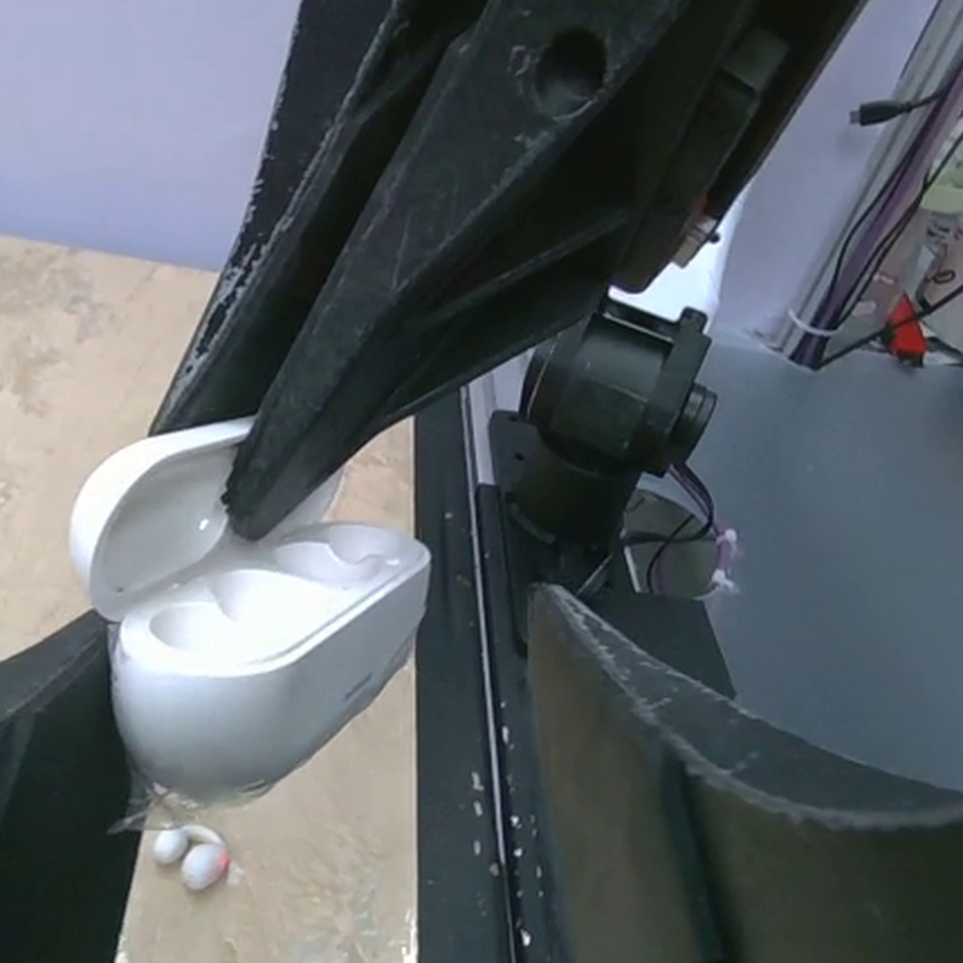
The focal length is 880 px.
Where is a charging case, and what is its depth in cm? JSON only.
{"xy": [252, 647], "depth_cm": 11.1}
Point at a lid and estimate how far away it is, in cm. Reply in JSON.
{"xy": [147, 517], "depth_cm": 11.5}
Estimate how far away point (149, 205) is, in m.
0.688
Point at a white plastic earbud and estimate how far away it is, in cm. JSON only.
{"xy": [196, 842], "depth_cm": 33.6}
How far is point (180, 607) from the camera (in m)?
0.116
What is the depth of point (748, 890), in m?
0.059
